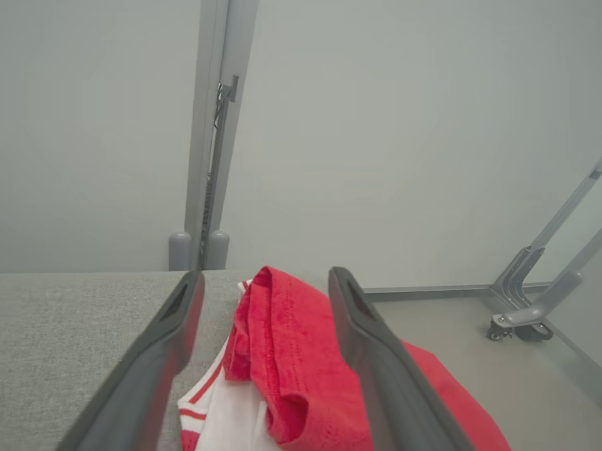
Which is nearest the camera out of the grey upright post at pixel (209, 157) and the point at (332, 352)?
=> Should be the point at (332, 352).
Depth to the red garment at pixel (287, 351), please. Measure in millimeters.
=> I'd say 162 millimeters.
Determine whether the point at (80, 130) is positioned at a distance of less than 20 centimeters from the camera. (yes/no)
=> No.
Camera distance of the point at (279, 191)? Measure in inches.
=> 22.0 inches, roughly.
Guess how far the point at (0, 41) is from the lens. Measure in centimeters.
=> Maybe 32.3 centimeters.
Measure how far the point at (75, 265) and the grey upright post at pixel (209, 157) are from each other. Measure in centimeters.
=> I get 30.5 centimeters.
